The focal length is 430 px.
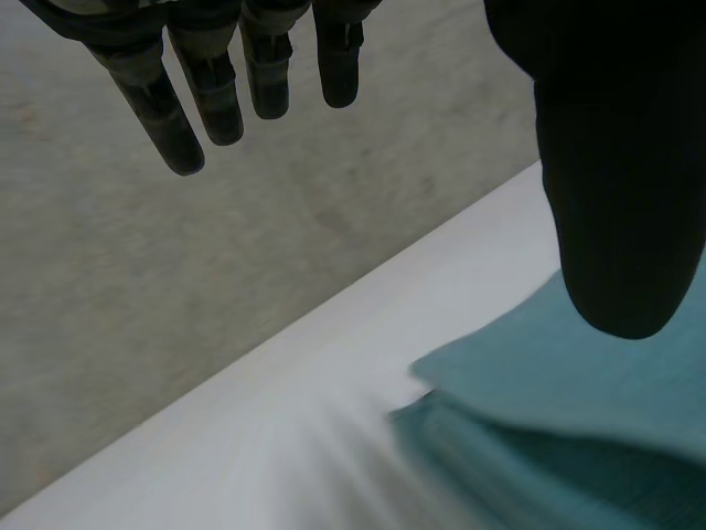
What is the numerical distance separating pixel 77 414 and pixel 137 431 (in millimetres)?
78

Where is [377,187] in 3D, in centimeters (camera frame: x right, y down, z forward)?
(3.8, -13.2, 70.2)

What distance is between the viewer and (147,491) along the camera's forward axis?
41.9 centimetres

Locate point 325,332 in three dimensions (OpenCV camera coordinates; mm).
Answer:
(-36, 83, 560)

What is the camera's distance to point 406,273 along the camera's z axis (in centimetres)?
61.3

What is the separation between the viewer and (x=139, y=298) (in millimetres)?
581

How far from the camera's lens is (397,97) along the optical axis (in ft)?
2.320

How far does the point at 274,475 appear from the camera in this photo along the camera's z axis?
0.357m

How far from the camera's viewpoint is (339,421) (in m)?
0.382

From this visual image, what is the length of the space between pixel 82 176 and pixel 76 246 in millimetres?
91

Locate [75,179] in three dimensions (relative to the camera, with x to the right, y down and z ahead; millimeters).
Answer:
(-355, -114, 547)

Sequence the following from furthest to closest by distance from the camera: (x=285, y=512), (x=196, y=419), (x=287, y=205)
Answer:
1. (x=287, y=205)
2. (x=196, y=419)
3. (x=285, y=512)

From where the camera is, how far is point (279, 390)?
19.04 inches

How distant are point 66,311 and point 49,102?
0.263 meters

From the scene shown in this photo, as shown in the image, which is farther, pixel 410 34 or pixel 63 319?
pixel 410 34

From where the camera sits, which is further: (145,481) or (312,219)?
(312,219)

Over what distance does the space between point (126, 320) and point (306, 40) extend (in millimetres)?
479

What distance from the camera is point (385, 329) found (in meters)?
0.490

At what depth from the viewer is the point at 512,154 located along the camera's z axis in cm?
79.8

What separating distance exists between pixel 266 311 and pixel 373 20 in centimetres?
48.8

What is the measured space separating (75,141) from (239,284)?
276mm

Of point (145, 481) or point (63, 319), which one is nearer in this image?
point (145, 481)

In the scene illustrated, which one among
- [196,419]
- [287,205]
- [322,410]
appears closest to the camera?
[322,410]
